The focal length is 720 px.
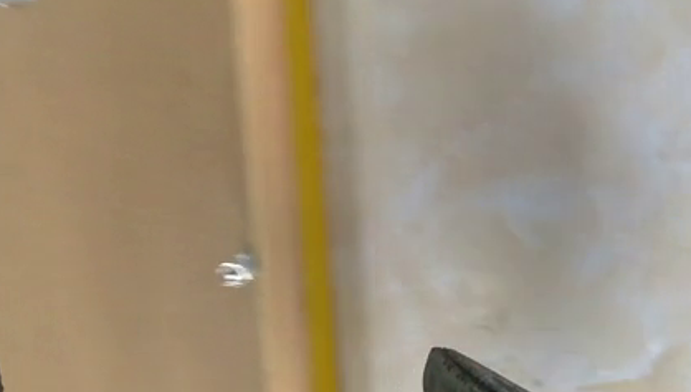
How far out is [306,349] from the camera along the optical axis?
223mm

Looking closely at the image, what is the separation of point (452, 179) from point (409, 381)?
6.0cm

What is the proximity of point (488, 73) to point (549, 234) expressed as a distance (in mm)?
45

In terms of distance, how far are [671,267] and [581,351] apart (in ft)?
0.099

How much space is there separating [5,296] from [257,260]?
0.377 feet

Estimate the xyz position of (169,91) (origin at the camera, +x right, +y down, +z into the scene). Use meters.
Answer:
(-0.058, -0.034, 0.233)

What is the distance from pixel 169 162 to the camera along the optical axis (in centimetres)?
23.5

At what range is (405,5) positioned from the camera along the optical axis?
0.206 metres

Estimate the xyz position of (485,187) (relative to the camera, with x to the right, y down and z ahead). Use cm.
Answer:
(3.7, -0.2, 20.1)

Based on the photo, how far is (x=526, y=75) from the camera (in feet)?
0.644

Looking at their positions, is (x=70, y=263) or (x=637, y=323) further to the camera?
(x=70, y=263)

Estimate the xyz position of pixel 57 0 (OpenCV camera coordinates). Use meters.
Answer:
(-0.102, -0.069, 0.247)

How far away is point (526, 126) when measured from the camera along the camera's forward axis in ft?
0.646

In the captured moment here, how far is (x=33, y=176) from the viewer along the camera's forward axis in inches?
10.09

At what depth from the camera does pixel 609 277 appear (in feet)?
0.630

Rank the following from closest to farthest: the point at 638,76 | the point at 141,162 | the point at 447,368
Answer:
1. the point at 447,368
2. the point at 638,76
3. the point at 141,162

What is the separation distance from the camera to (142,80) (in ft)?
0.776

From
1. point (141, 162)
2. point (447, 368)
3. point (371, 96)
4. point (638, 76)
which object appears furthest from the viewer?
point (141, 162)

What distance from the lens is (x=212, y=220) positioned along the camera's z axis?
23.1 cm

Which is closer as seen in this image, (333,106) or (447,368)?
(447,368)

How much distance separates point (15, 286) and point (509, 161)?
0.618ft

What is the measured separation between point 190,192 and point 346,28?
7.2cm

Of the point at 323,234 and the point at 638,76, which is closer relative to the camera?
the point at 638,76
